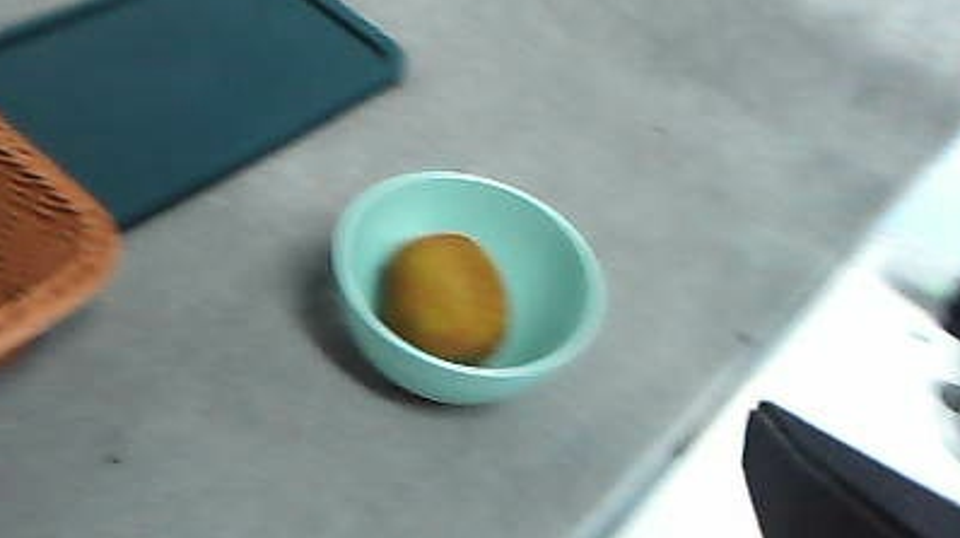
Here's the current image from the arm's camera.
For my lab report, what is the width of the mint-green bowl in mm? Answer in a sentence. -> The mint-green bowl has a width of 120 mm.
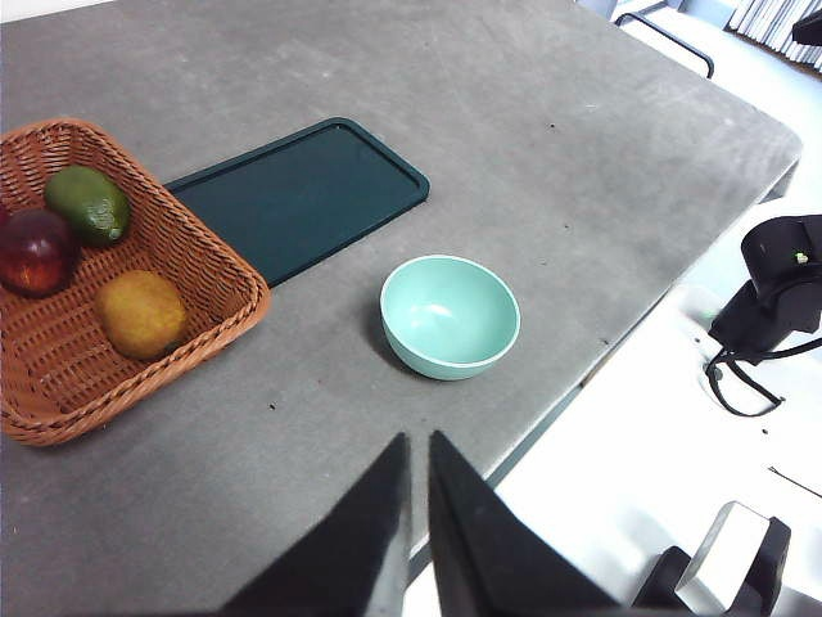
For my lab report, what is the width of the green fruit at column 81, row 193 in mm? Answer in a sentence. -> The green fruit at column 81, row 193 has a width of 48 mm.
